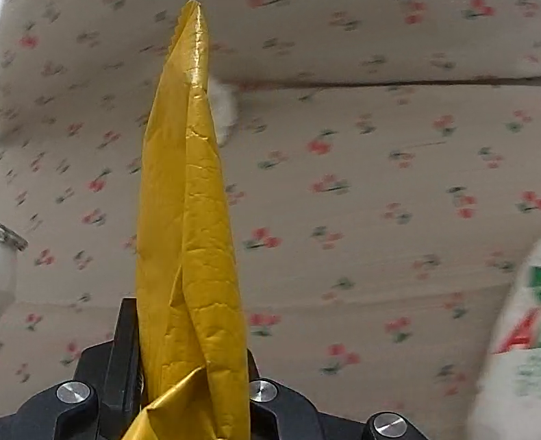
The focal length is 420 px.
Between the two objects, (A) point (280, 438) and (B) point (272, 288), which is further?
(B) point (272, 288)

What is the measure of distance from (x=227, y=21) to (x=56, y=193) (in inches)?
6.97

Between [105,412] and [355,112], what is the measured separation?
21.5cm

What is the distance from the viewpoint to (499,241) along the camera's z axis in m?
0.19

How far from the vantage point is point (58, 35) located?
21.8cm

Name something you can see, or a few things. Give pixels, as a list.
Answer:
- crumpled yellow wrapper [190, 257]

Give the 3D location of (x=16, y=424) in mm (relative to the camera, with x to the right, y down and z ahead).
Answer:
(-44, 39, 60)

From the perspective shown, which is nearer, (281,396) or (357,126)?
(281,396)

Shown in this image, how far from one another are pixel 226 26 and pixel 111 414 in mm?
199

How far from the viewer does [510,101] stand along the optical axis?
215 mm

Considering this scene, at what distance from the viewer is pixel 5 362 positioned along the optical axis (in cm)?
22.7

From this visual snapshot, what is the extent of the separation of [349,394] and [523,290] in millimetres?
98

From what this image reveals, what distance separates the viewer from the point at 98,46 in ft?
0.73

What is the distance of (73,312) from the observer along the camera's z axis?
0.767 ft

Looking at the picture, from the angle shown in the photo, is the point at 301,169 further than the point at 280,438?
Yes

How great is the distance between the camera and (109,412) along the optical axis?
0.07 meters

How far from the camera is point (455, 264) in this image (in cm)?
19.5

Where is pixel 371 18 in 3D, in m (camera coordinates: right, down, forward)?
(0.058, -0.102, 0.200)
